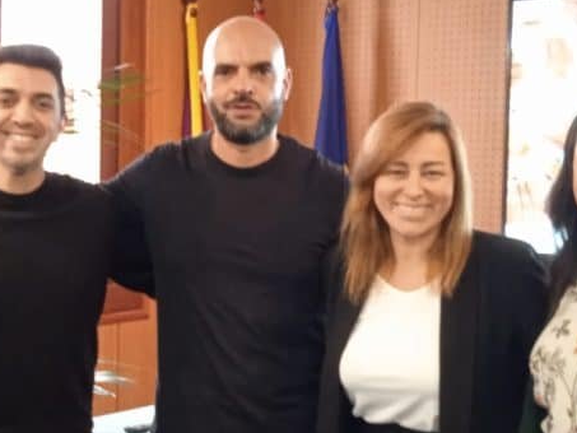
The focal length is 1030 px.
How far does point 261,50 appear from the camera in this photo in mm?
2299

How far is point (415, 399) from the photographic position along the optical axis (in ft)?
6.15

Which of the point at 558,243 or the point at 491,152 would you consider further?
the point at 491,152

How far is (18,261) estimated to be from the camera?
1.98m

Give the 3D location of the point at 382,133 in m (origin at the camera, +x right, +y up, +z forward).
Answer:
(0.18, 0.16, 2.00)

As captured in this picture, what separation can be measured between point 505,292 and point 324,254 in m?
0.41

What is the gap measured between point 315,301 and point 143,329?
2.39m

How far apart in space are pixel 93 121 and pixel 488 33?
1.70m

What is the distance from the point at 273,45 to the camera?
7.66ft

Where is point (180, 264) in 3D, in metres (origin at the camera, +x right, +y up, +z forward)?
(-0.23, -0.10, 2.16)

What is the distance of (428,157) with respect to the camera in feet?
6.43

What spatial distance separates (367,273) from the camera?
2005mm

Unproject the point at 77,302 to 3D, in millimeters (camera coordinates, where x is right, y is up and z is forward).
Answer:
(-429, -174, 2054)

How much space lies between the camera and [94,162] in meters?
4.37

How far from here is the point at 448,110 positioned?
14.7 ft

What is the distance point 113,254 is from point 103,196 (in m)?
0.13

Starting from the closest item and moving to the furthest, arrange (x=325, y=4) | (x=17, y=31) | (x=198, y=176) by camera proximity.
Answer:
(x=198, y=176), (x=17, y=31), (x=325, y=4)

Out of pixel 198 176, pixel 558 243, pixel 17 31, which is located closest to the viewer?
pixel 558 243

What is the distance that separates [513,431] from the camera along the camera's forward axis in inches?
74.3

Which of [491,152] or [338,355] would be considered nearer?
[338,355]

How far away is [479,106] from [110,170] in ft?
5.23

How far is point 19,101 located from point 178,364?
25.1 inches

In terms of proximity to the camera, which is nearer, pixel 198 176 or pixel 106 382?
pixel 198 176
